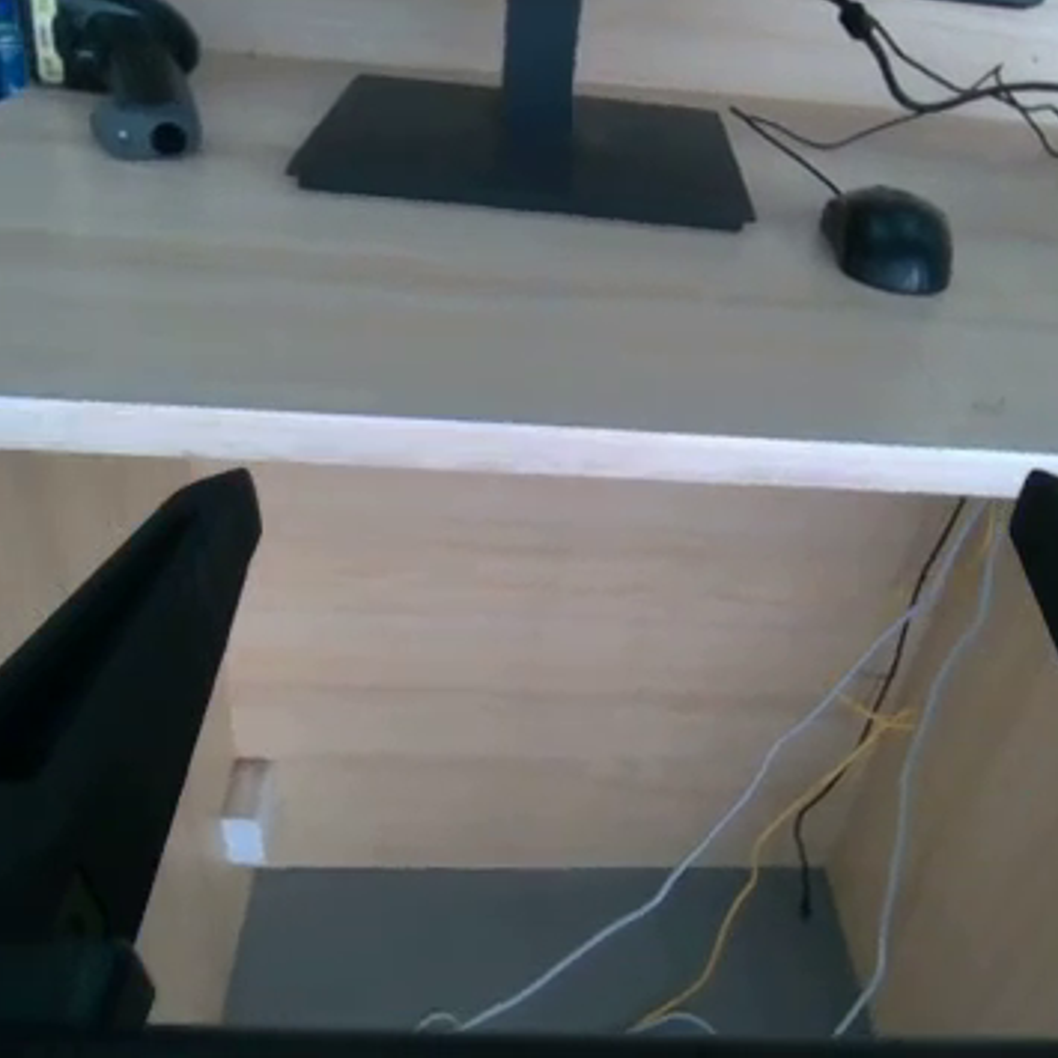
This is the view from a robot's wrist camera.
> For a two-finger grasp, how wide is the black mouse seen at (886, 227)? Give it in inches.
2.2 inches
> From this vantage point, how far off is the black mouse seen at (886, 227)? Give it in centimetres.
43.9 centimetres
